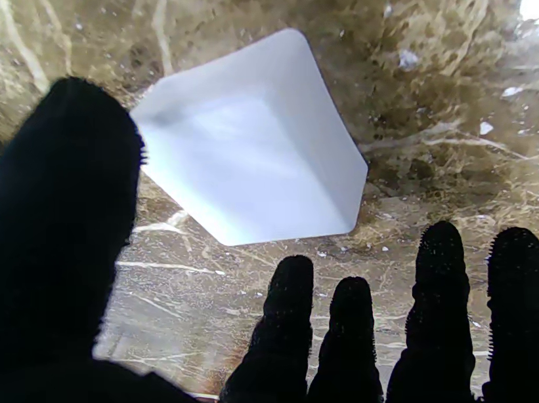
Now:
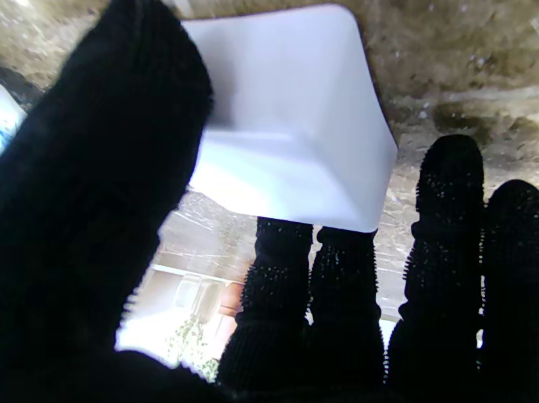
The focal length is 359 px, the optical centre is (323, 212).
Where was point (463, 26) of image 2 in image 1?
[358, 96]
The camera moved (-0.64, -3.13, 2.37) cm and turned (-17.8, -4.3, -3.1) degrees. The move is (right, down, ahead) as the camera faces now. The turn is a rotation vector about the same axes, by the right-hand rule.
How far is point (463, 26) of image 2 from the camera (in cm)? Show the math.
Match in image 1: (358, 96)
Lens distortion: small
Corrected for the turn = (358, 96) rotated by (17.8, 4.3, 3.1) degrees = (405, -45)
Parallax in y = -45 - 26 = -71 px
Pixels from centre = -45 - 212 = -257 px
Depth = (focal length · move down - pixels from centre · move ahead) / parallax = (359 · (-3.13) - (-257) · 2.37) / (-71) = (-1123.67 - (-609.09)) / (-71) = -514.58 / (-71) = 7.2 cm
